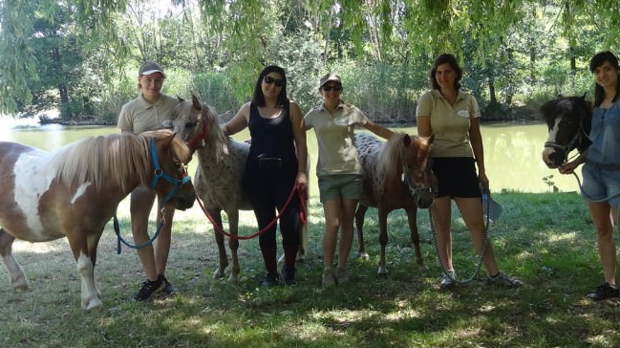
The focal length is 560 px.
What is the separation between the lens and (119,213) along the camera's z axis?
8.83 m

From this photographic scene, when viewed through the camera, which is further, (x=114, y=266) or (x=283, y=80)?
(x=114, y=266)

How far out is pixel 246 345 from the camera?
340 cm

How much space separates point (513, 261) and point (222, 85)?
1764 cm

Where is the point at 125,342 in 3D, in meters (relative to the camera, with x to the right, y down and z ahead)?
(-1.13, 1.03, 3.52)

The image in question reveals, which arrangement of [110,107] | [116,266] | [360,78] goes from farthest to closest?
[110,107] → [360,78] → [116,266]

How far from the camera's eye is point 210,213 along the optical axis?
5016 mm

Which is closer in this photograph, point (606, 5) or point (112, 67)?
point (112, 67)

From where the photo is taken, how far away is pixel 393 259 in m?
5.31

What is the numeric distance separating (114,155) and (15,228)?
101cm

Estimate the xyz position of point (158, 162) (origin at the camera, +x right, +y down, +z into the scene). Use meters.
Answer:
(-1.05, -0.08, 3.94)

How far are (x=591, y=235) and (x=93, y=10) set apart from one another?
5.27 metres

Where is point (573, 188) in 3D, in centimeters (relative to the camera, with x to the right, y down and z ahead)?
(514, 29, 1079)

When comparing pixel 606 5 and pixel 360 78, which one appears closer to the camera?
pixel 606 5

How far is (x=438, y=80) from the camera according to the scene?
161 inches

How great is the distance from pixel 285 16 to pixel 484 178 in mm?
21680

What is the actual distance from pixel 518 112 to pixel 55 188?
21.8 m

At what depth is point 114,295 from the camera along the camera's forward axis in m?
4.52

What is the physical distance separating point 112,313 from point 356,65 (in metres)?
17.9

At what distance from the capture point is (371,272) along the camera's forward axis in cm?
492

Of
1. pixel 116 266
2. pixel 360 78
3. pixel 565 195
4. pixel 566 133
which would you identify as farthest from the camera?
pixel 360 78

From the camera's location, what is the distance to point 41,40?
18.5 metres

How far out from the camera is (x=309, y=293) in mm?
4315
